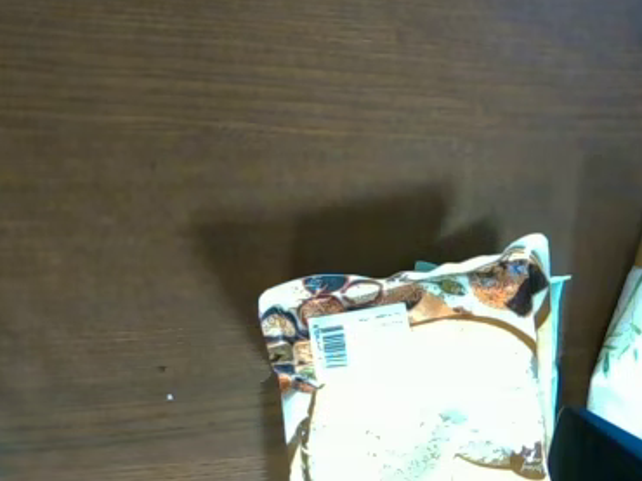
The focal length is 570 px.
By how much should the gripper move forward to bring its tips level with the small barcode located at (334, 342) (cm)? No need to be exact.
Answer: around 16 cm
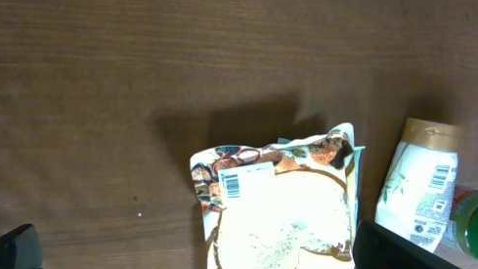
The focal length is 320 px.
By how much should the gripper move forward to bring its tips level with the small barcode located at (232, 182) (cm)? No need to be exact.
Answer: around 16 cm
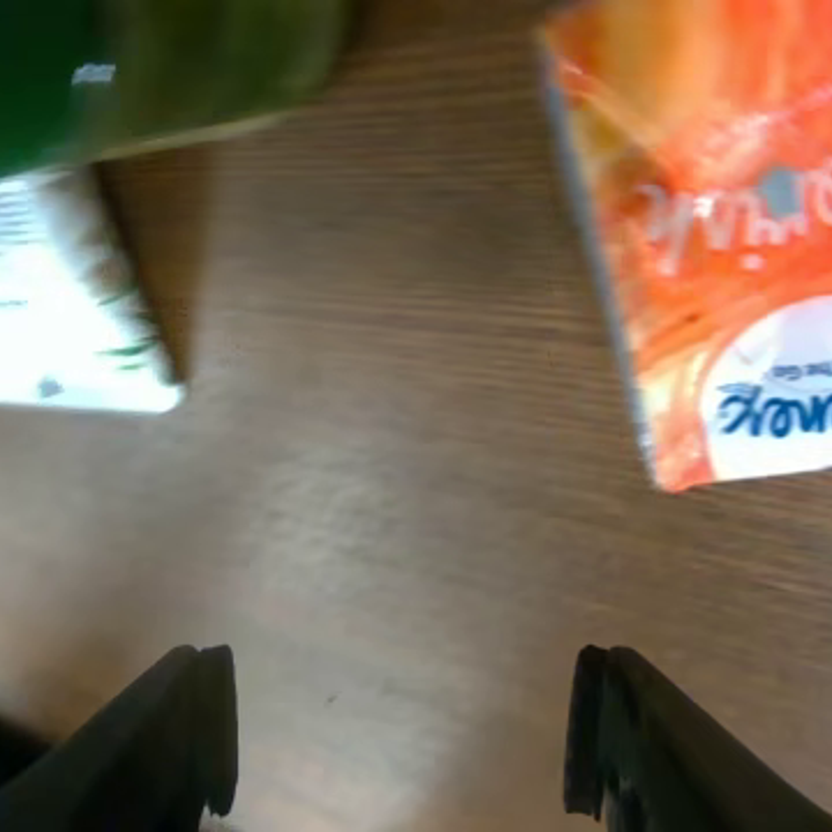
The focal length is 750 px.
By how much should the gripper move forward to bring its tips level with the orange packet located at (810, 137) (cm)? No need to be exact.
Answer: around 3 cm
